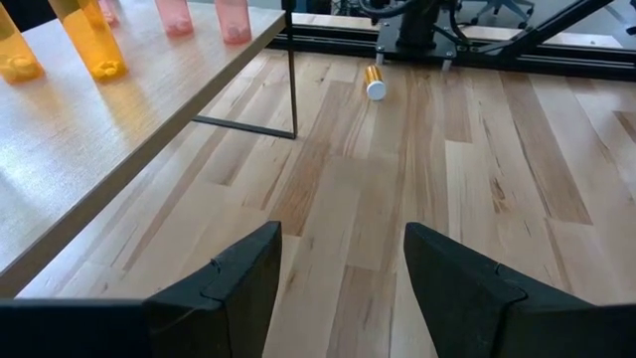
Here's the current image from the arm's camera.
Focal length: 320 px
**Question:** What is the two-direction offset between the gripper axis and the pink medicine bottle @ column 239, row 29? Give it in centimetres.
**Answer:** You'd move 7.1 centimetres to the left and 8.1 centimetres up.

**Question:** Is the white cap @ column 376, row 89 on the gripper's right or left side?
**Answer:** Looks like right.

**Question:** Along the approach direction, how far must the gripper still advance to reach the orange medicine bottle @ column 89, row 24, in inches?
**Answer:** Approx. 4.8 inches.

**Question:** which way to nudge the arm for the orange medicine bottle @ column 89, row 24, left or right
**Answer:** I'm going with left.

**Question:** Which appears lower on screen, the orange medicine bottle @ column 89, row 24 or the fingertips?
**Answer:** The fingertips are lower in the image.

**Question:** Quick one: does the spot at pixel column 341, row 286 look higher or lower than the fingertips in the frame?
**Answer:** The spot at pixel column 341, row 286 is lower in the frame.

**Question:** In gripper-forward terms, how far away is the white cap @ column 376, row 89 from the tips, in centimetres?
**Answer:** Roughly 36.7 centimetres ahead of the tips.

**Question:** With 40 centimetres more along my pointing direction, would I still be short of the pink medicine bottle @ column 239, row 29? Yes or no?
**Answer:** no

